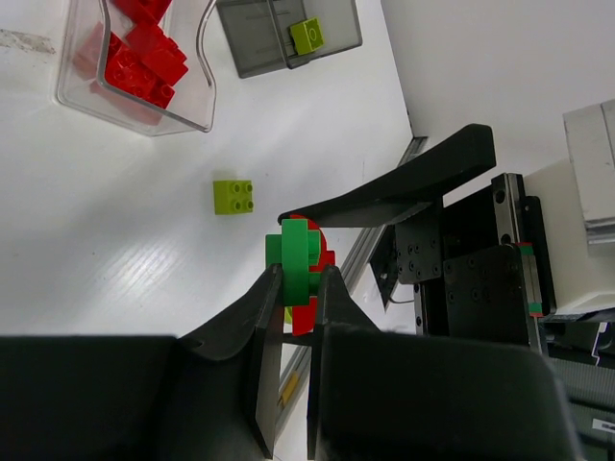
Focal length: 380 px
So which is further, the surface at (383,119) or the surface at (405,212)?
Answer: The surface at (383,119).
How far is the surface at (230,206) from where the picture was taken? [meters]
Answer: Approximately 0.345 m.
Estimate the camera's range to the surface at (39,204). [meters]
Answer: Approximately 0.236 m.
Camera-to-surface at (25,266) range? [meters]
Answer: Approximately 0.231 m.
Pick the farther one: the surface at (148,129) or the surface at (286,165).
Answer: The surface at (286,165).
How far do you reckon the surface at (405,212) is from the surface at (230,206)? [meters]
Answer: Approximately 0.183 m.
